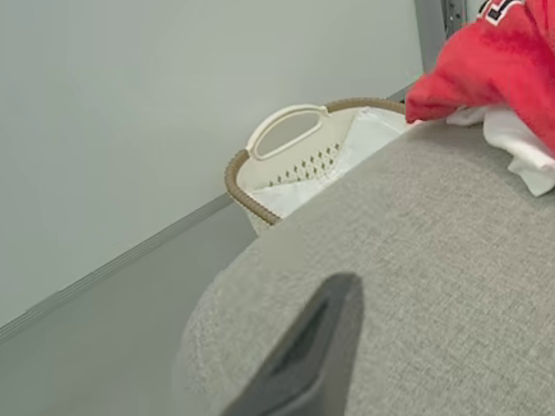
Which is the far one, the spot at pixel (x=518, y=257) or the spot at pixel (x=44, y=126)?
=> spot at pixel (x=44, y=126)
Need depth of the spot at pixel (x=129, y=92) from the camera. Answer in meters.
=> 0.691
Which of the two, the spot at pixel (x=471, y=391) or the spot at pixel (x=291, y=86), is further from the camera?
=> spot at pixel (x=291, y=86)
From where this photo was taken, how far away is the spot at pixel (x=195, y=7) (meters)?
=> 0.695
